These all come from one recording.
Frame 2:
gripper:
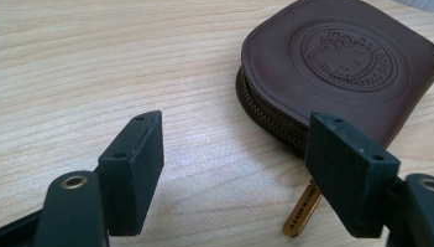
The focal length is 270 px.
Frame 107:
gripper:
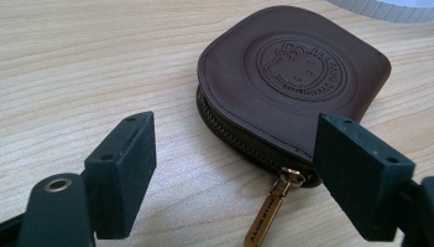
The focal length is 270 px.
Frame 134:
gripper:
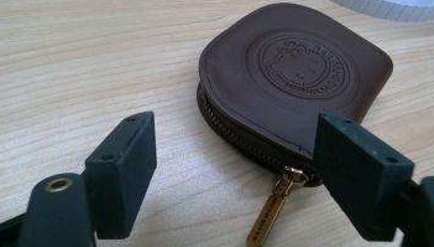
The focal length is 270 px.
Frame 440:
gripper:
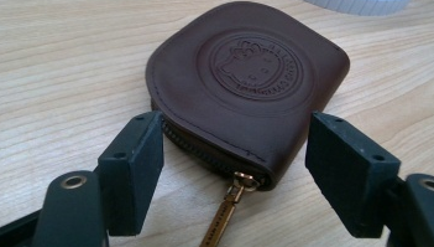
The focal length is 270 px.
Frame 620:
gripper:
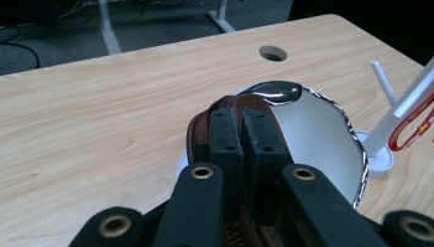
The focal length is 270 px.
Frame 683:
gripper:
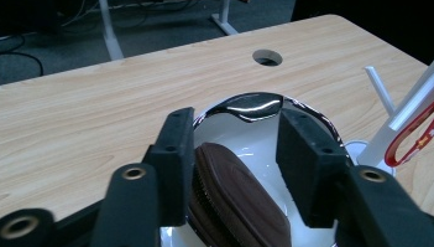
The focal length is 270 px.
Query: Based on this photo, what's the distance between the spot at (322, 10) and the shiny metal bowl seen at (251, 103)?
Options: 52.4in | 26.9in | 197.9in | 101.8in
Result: 52.4in
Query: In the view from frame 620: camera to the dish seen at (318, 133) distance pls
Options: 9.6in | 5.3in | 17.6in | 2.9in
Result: 9.6in
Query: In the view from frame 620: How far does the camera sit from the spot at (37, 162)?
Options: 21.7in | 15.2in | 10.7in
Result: 10.7in
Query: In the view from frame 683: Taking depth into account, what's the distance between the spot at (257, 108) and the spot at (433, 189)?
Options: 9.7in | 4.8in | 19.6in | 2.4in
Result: 9.7in
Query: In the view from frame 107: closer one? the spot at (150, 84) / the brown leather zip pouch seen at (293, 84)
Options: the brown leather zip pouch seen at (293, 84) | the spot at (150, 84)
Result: the brown leather zip pouch seen at (293, 84)
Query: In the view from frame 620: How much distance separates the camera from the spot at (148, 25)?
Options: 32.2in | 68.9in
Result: 68.9in
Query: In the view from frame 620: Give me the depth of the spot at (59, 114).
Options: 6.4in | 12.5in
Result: 12.5in
